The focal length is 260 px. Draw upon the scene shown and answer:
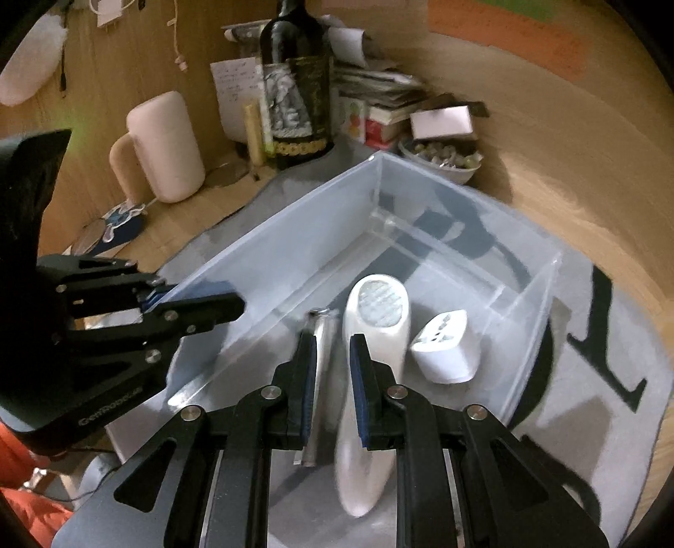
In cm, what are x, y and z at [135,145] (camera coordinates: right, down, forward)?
(-24.5, -17.0, 22.6)

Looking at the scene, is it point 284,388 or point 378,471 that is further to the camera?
point 378,471

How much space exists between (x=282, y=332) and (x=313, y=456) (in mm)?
91

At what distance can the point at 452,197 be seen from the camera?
17.2 centimetres

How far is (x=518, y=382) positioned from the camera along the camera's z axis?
3.36 inches

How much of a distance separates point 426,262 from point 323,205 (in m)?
0.107

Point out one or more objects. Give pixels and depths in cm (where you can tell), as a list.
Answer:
- bin wall (295, 236): 17.2 cm
- adapter (447, 350): 12.9 cm
- silver cylinder (318, 380)

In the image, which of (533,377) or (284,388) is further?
(533,377)

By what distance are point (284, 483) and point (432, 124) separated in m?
0.362

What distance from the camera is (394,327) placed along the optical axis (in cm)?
14.4

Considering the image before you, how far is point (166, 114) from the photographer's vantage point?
8.66 inches

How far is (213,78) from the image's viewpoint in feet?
0.921

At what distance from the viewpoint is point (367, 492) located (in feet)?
0.343

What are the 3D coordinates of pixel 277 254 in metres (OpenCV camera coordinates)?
(-0.034, -0.017, 0.167)

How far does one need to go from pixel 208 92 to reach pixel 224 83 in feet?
0.096

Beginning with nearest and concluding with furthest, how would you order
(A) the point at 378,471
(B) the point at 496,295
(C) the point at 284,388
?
(C) the point at 284,388, (A) the point at 378,471, (B) the point at 496,295

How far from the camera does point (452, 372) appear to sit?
0.433 ft

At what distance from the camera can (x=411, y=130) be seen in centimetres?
28.1
